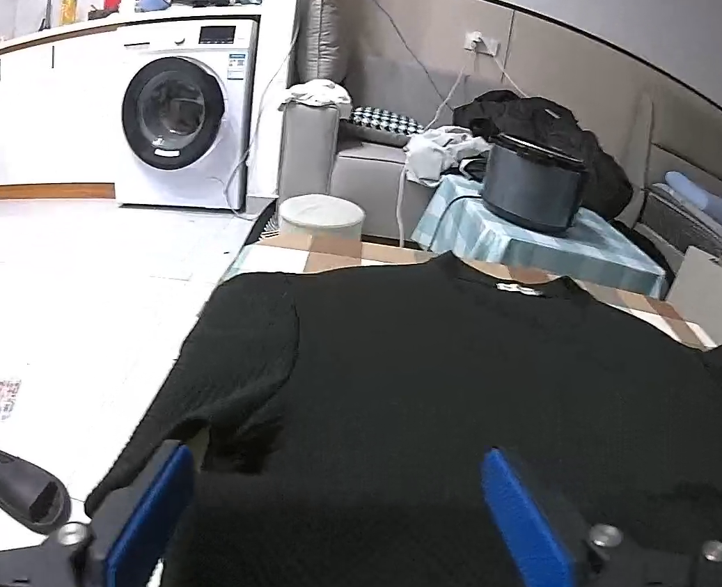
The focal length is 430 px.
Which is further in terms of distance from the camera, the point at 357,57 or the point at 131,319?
the point at 357,57

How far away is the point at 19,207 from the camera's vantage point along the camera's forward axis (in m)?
2.196

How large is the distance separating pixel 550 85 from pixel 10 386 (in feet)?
10.617

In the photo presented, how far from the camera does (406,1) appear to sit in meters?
2.302

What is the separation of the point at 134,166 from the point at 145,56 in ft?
2.040

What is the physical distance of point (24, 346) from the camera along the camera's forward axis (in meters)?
1.164

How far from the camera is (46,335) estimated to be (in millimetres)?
1249

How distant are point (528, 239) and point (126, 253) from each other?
74.40 inches

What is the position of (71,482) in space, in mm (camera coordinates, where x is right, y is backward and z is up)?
(-673, -763, -428)

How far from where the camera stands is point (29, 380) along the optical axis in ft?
3.369

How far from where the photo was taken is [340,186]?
1886mm

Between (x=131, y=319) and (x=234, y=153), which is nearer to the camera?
(x=131, y=319)

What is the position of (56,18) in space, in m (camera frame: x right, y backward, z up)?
(-2.049, -1.958, 2.001)

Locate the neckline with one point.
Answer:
(519, 287)

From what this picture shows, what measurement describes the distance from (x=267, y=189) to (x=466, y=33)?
5.448 ft

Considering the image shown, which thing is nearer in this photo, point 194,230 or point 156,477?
point 156,477

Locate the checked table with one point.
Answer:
(337,251)

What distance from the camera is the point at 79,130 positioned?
194.6 centimetres

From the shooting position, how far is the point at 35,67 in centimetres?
183.5
